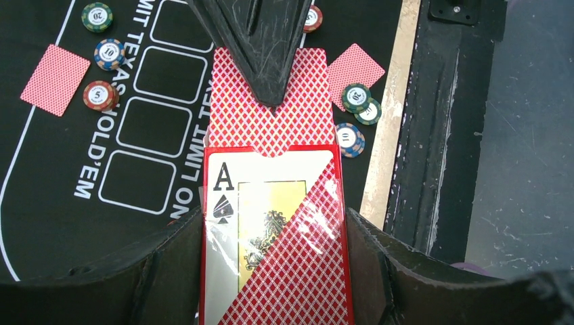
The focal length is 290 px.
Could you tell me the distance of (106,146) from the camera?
0.40 m

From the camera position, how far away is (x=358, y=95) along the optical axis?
401 millimetres

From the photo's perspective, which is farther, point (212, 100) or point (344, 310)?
point (212, 100)

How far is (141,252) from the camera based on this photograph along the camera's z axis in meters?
0.09

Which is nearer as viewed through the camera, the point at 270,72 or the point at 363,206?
the point at 270,72

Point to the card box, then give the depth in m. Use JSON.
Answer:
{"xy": [271, 271], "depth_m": 0.121}

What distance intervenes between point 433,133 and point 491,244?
165mm

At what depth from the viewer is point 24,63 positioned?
41.0cm

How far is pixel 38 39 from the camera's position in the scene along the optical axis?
0.42m

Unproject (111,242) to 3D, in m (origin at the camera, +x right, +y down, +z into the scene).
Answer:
(-0.238, 0.103, 0.380)

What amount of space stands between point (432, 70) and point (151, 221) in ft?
1.46

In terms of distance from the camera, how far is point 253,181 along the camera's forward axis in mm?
131

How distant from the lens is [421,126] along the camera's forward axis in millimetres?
405

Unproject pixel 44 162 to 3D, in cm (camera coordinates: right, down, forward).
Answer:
(-33.8, -0.3, 39.2)

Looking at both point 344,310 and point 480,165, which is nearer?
point 344,310

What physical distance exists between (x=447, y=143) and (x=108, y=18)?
506 millimetres

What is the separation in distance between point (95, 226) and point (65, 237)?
41 mm

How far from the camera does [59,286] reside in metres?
0.05
